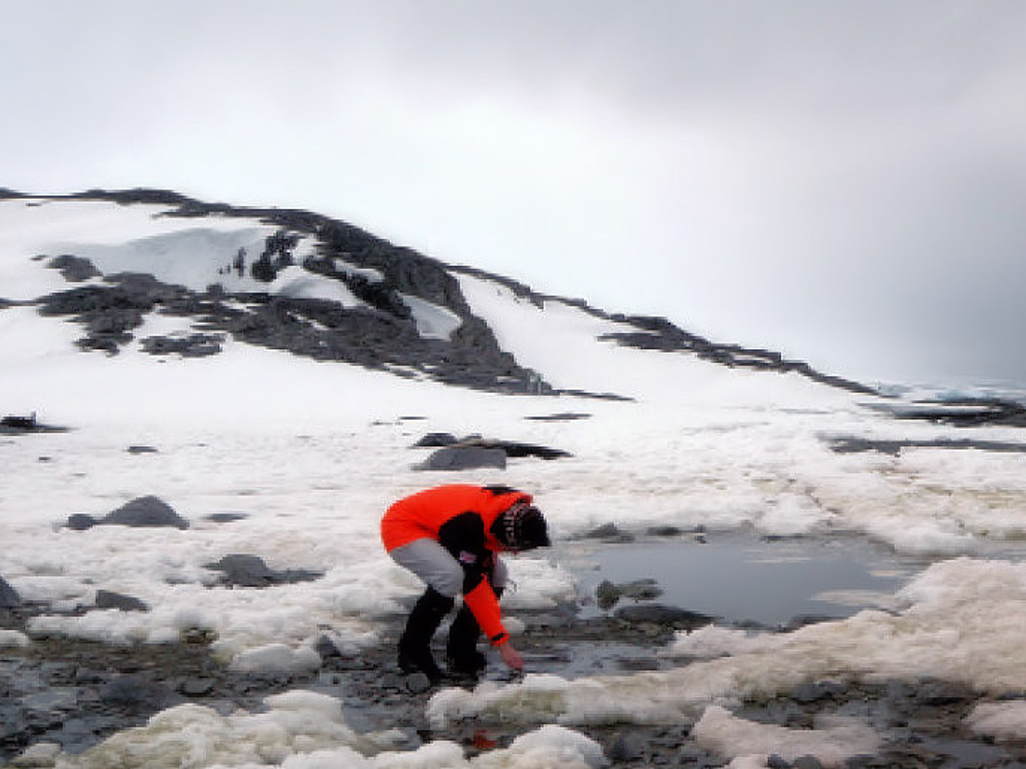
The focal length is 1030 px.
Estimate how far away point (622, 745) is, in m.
6.363
